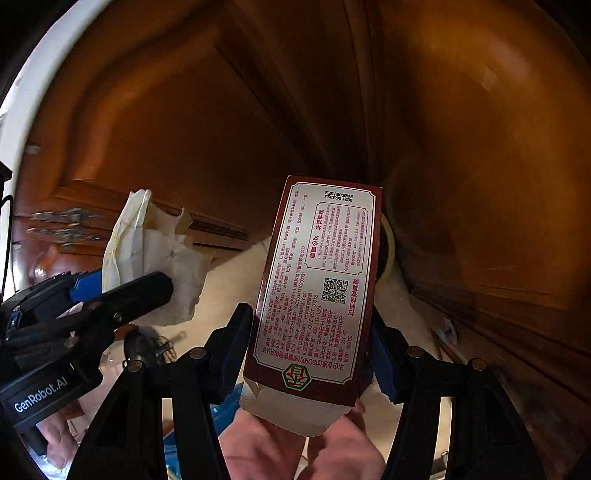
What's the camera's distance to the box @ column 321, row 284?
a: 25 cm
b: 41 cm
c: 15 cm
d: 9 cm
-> d
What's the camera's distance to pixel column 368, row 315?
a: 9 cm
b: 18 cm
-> a
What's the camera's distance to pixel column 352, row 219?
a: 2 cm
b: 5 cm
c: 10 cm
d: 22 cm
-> c
